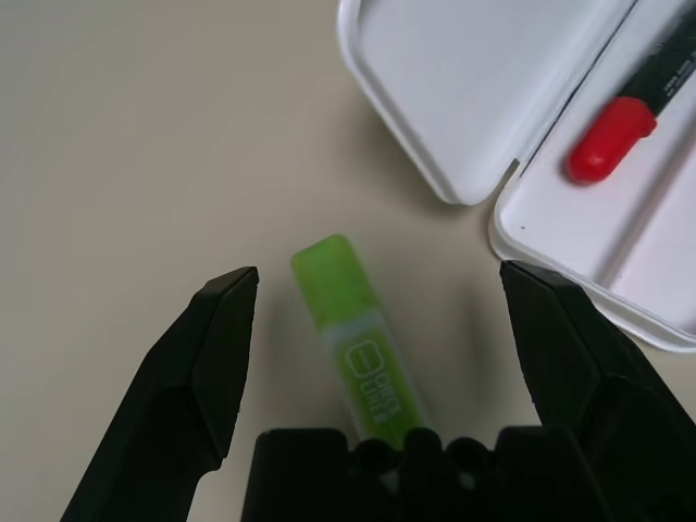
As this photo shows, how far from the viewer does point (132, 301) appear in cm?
18.9

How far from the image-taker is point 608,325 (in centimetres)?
8.5

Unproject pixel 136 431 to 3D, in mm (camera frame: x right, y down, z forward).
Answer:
(-35, 28, 70)

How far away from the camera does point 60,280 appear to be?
19.9cm

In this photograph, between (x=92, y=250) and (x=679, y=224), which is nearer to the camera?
(x=679, y=224)

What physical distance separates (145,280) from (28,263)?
0.215ft

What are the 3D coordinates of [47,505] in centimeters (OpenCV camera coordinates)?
(-11.8, 9.5, 16.7)

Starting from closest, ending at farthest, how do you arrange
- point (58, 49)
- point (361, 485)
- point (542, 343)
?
point (361, 485) < point (542, 343) < point (58, 49)

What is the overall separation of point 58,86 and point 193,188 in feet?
0.386

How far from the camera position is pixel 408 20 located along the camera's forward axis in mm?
127

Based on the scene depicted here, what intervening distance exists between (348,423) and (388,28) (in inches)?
5.23

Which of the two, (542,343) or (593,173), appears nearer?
(542,343)

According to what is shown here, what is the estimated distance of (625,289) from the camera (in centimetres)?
15.3

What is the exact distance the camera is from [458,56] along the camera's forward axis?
14.2 cm

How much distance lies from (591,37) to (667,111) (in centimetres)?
4.3

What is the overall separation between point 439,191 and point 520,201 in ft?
0.110

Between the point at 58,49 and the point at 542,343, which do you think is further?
the point at 58,49

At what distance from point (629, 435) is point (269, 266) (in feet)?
0.457

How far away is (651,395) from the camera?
0.070m

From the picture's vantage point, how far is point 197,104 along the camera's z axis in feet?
0.713

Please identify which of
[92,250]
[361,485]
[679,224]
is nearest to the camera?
[361,485]

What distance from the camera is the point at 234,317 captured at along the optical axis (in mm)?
109

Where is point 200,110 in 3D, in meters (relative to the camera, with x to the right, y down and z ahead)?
(-0.075, -0.078, 0.216)
